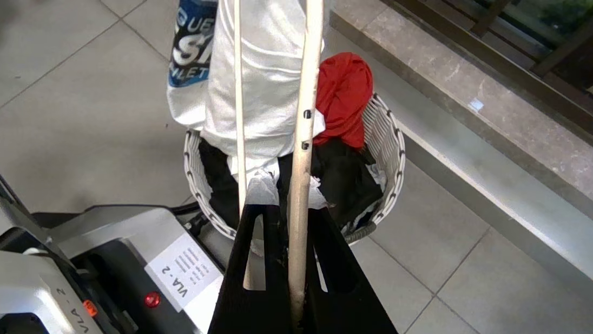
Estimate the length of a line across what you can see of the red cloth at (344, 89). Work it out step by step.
Physical size ≈ 14.0 cm
Endpoints: (340, 137), (348, 52)
Apparent size = sqrt((348 - 340)^2 + (137 - 52)^2) = 85 px
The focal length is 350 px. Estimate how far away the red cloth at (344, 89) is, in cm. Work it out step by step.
Distance = focal length * physical size / apparent size = 350 * 14.0 / 85 = 57.6 cm
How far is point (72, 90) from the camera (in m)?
1.04
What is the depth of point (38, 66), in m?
1.06
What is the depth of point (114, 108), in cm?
101.5
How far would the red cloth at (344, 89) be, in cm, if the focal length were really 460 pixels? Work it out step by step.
Distance = focal length * physical size / apparent size = 460 * 14.0 / 85 = 75.8 cm
